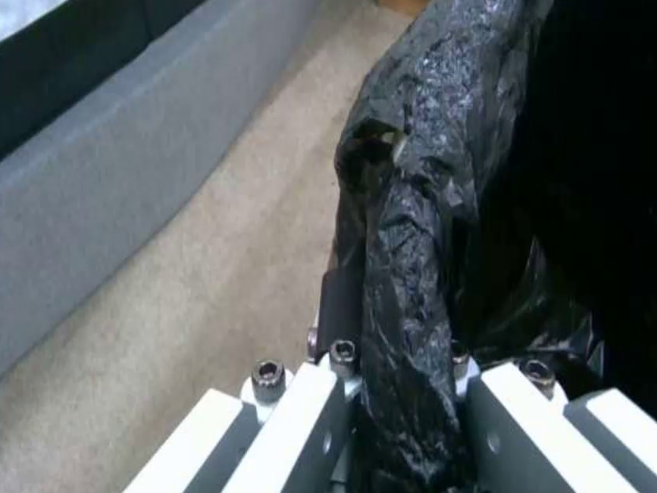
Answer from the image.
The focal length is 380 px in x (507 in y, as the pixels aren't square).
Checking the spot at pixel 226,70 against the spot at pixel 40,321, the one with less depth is the spot at pixel 40,321.
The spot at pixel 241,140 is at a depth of 71.3 cm.
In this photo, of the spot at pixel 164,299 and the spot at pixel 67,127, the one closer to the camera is the spot at pixel 67,127.
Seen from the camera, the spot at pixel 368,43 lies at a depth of 93.2 cm.
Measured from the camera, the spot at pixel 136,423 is 45.5 cm away.
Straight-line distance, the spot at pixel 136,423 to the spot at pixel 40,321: 15.7 cm.
